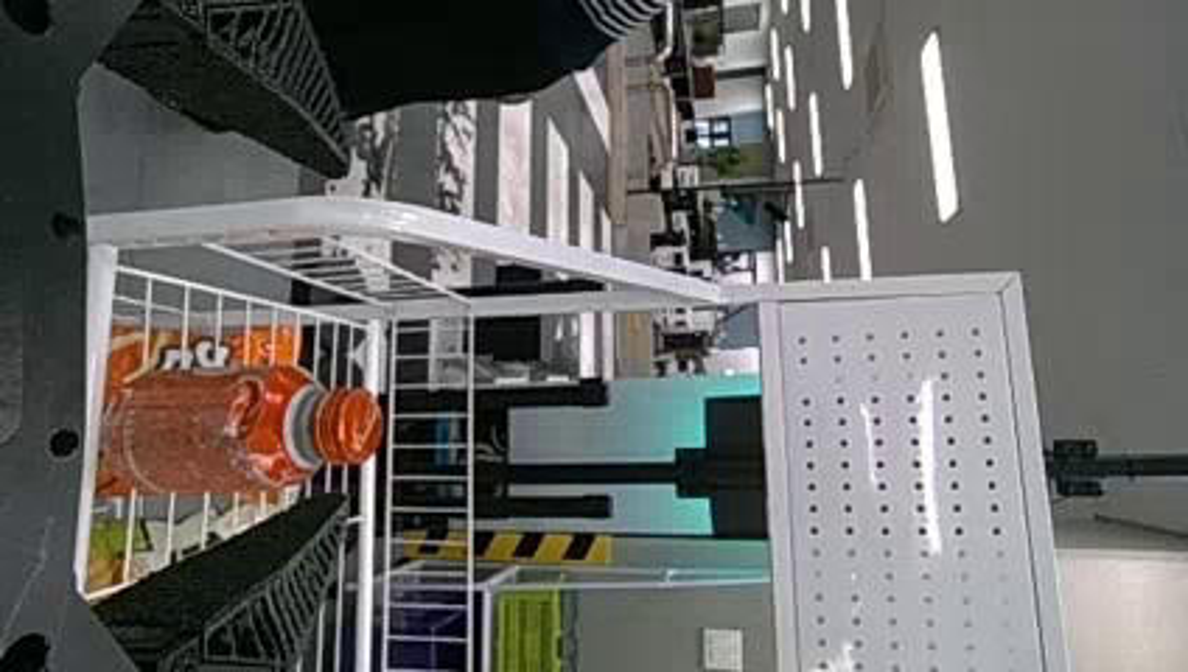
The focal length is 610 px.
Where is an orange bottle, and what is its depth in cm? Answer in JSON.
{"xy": [228, 429], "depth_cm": 28.5}
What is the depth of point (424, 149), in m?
2.584
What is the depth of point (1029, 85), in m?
3.033
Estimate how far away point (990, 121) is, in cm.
335.1
